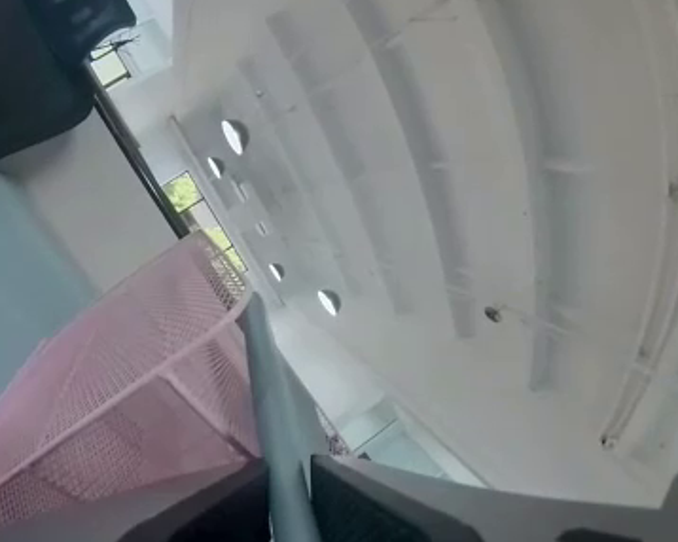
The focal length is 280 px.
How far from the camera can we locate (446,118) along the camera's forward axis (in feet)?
9.19

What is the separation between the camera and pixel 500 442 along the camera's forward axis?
120.55 inches

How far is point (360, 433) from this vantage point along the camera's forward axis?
15.247 ft

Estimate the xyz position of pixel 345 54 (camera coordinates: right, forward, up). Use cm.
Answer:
(16.5, 313.4, 261.0)

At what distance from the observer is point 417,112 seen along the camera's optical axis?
119.33 inches

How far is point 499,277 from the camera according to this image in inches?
127.63

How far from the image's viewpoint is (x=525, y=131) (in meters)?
2.19

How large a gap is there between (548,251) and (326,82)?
3238 millimetres

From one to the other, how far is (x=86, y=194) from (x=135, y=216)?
0.12m

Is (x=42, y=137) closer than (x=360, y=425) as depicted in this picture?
Yes

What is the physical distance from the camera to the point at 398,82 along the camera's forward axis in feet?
9.75

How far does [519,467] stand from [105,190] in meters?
4.26

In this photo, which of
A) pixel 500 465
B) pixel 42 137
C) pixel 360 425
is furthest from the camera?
pixel 360 425

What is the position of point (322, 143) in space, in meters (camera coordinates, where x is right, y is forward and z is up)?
(-0.197, 4.162, 1.901)

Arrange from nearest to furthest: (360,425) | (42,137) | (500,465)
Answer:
(42,137) < (500,465) < (360,425)

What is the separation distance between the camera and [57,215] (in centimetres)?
43.8

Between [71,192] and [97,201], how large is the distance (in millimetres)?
63

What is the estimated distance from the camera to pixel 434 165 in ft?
10.68

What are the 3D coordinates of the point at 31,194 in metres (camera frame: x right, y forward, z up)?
(-0.630, 0.395, 0.193)

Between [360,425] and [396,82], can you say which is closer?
[396,82]

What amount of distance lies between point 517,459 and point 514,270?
222.5 centimetres

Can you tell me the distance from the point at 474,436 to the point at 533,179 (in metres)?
3.04
